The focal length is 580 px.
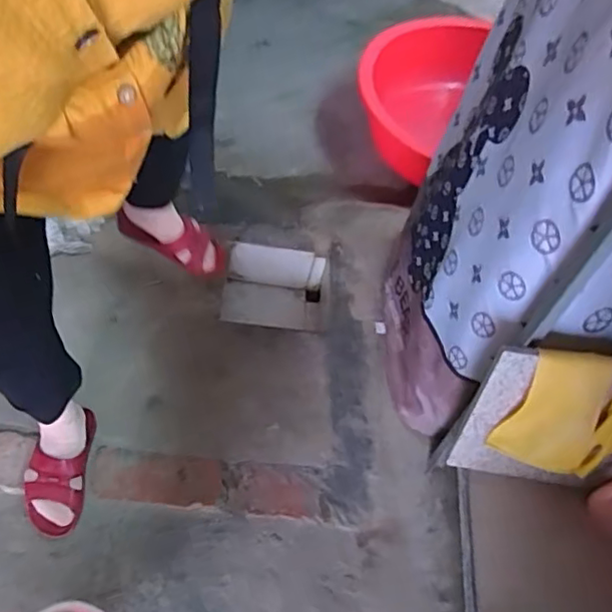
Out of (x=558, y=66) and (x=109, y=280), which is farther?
(x=109, y=280)

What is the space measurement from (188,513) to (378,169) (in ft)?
3.966

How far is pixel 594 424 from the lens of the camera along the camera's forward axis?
0.865 metres

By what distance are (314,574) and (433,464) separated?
0.324 metres

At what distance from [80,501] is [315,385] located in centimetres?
53.1

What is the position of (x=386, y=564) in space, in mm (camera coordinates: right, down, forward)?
(138, 452, 991)

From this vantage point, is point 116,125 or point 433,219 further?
point 433,219

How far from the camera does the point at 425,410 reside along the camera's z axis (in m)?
1.143

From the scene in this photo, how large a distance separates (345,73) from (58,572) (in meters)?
1.801

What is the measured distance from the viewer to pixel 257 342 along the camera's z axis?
1321 mm

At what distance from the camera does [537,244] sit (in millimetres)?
841

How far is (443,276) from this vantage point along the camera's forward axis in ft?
3.540

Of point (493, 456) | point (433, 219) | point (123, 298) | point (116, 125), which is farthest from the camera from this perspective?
point (123, 298)

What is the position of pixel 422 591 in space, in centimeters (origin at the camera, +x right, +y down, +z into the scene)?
(19.5, 48.4, 96.4)

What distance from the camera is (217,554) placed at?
3.112 feet

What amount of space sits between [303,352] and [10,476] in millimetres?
662

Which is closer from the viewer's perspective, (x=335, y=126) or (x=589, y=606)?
(x=589, y=606)

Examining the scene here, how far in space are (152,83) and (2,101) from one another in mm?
178

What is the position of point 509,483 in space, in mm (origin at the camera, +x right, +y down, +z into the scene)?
(331, 299, 995)

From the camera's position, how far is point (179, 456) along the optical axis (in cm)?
106.4

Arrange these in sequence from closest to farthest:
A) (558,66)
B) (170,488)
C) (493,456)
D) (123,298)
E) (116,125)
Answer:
(116,125) → (558,66) → (493,456) → (170,488) → (123,298)

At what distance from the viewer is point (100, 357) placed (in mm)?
1179

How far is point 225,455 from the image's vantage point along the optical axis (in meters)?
1.084
